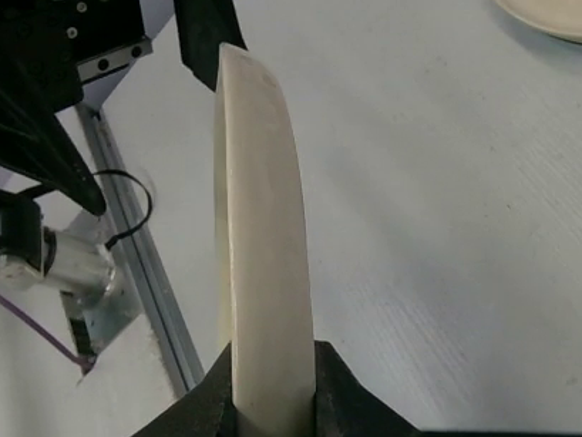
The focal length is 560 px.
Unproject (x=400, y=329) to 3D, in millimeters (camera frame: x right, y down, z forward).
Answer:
(84, 85, 424)

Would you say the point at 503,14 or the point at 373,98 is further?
the point at 373,98

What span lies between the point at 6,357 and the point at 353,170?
55.7 centimetres

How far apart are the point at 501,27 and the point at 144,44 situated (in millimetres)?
293

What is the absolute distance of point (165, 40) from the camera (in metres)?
0.741

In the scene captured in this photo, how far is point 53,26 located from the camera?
0.847 ft

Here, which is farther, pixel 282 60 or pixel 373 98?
pixel 282 60

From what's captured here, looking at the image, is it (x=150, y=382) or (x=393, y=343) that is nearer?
(x=393, y=343)

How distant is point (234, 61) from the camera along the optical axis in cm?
12.7

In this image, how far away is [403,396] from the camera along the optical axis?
406mm

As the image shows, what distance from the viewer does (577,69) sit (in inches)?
16.04

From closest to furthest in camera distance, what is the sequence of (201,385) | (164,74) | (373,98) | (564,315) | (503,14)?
1. (201,385)
2. (564,315)
3. (503,14)
4. (373,98)
5. (164,74)

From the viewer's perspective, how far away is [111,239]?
0.651 meters

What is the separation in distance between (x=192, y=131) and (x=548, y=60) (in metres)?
0.379

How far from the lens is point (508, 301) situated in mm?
384

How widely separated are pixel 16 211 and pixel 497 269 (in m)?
0.456

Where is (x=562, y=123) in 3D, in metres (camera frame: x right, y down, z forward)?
(0.191, -0.067, 0.401)

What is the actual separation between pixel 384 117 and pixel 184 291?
0.267 metres

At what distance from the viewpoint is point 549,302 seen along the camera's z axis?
368 mm

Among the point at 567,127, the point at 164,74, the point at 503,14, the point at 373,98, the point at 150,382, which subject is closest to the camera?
the point at 567,127

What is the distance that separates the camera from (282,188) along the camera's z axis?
10.9 centimetres

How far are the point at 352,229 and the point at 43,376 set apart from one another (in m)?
0.453

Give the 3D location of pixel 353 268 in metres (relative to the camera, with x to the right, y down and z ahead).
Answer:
(0.052, 0.042, 0.467)
